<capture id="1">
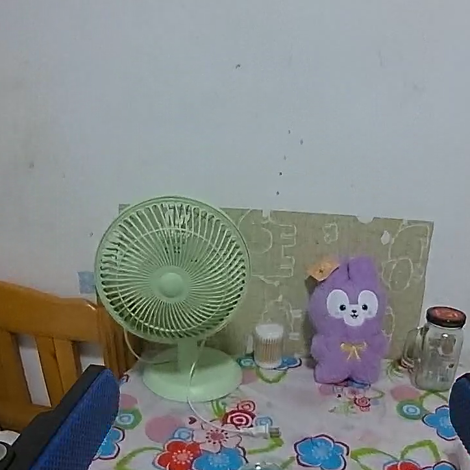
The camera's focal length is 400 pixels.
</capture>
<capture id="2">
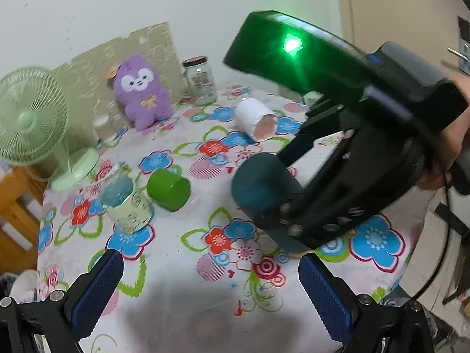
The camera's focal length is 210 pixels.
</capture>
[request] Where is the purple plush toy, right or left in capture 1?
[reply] right
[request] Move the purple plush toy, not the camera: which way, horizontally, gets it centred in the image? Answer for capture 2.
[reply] right
